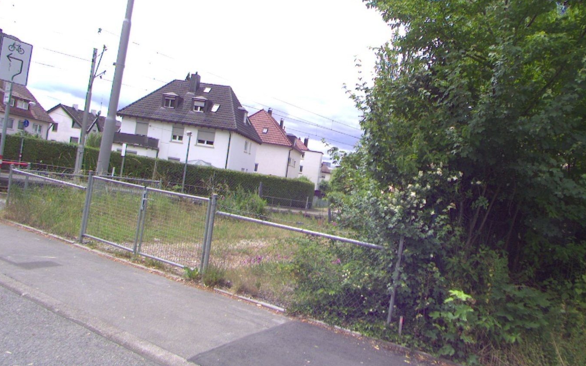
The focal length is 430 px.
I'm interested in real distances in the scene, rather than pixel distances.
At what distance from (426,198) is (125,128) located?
139 ft

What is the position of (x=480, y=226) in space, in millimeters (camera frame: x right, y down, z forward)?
(2223, 497, 4977)

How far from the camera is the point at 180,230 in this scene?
378 inches

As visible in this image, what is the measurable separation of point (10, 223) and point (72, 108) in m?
72.3

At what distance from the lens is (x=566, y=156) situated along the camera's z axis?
445cm

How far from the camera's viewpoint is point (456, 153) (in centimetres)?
404

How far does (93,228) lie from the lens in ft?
26.6

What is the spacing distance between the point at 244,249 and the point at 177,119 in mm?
34781

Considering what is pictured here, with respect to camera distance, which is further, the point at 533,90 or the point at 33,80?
the point at 33,80

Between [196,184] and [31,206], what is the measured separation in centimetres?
2152

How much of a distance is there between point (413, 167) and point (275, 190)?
29.4 metres

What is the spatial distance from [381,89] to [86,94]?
21429 mm

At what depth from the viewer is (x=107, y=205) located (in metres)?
10.2

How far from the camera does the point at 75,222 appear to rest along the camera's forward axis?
8.26 metres

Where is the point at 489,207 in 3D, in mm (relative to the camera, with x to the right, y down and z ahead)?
(1920, 227, 4100)

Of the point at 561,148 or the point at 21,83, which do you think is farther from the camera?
the point at 21,83

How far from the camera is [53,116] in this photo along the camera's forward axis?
7053cm

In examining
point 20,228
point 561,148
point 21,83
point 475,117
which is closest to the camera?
point 475,117

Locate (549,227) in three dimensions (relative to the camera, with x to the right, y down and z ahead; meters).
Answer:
(2.74, 0.45, 4.45)

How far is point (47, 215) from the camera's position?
8.47 meters

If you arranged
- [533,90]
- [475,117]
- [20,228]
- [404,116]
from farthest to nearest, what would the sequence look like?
[20,228]
[404,116]
[475,117]
[533,90]

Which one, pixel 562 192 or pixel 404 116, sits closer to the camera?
pixel 562 192

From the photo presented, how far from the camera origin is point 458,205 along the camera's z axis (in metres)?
4.69
